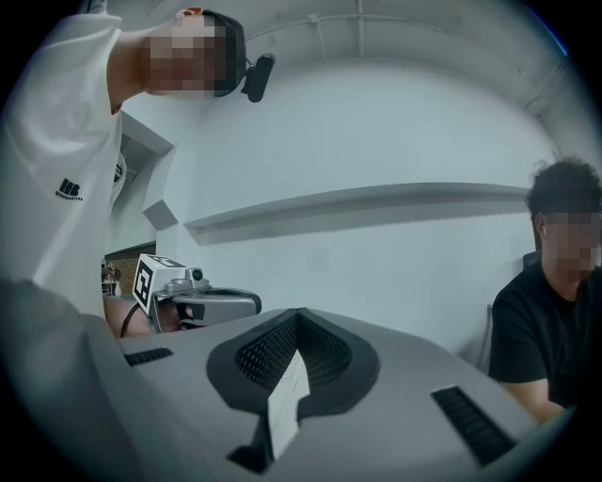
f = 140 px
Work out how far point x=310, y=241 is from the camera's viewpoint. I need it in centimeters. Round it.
around 78 cm
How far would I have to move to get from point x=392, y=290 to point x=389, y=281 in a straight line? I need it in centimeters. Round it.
around 5 cm
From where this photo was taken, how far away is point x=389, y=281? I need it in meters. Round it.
around 0.65 m
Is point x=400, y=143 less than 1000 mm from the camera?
yes
